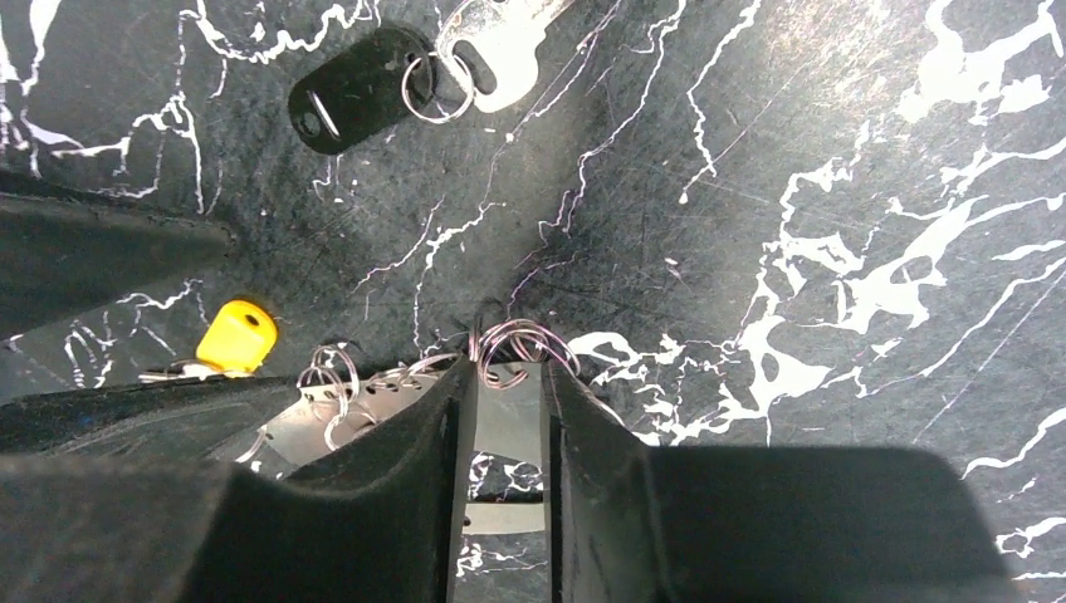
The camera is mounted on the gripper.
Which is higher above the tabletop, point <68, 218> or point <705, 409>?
Point <68, 218> is higher.
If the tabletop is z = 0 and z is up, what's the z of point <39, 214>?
Its height is 4.7cm.
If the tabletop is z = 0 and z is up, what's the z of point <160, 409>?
It's 7.0cm up.
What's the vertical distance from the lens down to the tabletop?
It's 13.9cm up.
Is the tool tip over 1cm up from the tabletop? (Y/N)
Y
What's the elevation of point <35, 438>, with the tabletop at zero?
It's 9.0cm up.
